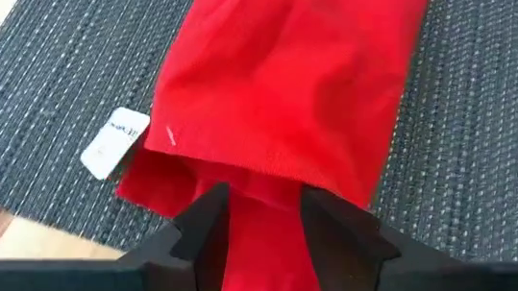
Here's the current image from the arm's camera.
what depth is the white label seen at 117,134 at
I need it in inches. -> 6.6 in from the camera.
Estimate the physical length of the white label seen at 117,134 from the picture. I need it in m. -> It's 0.041 m long.
